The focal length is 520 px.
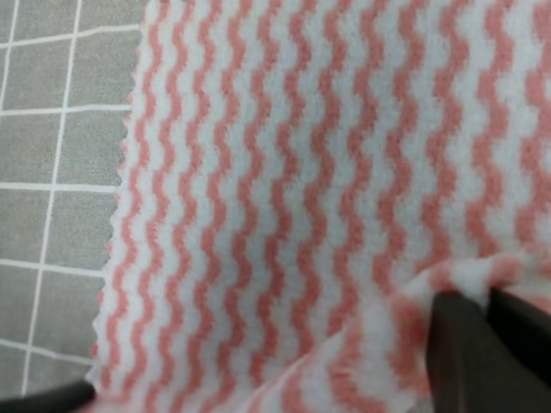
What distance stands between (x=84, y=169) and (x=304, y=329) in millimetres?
131

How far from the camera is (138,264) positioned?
227 millimetres

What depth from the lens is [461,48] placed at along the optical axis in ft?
0.58

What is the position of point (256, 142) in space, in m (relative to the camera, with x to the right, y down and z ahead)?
(-0.004, -0.032, 0.209)

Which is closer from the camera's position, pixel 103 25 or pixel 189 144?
pixel 189 144

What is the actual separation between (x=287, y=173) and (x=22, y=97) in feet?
0.53

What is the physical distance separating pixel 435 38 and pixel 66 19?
0.18 metres

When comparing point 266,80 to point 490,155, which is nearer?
point 490,155

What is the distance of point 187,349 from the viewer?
0.21 meters

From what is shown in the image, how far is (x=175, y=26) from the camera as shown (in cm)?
23.5

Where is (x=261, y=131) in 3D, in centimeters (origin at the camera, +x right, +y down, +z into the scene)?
(-0.2, -3.6, 20.8)

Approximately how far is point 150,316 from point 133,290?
1.4 cm

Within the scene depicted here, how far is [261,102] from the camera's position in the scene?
21.0 cm

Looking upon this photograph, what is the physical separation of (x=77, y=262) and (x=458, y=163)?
17.0 centimetres

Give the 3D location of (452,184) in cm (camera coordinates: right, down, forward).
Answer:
(5.9, -1.2, 16.6)

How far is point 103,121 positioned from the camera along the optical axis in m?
0.25

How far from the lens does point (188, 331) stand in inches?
8.34

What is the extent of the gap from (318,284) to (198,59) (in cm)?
11.0

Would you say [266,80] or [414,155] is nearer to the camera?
[414,155]

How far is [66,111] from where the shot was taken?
259 mm

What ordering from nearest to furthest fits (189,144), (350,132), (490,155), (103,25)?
(490,155) → (350,132) → (189,144) → (103,25)

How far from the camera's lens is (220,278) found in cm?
20.8

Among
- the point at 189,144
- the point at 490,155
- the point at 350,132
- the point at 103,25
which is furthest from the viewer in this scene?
the point at 103,25
